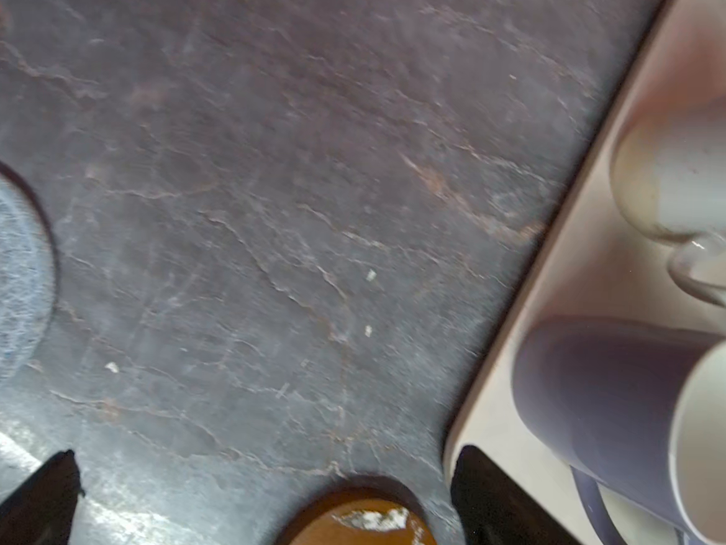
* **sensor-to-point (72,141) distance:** 16.7 centimeters.
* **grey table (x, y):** (255,122)
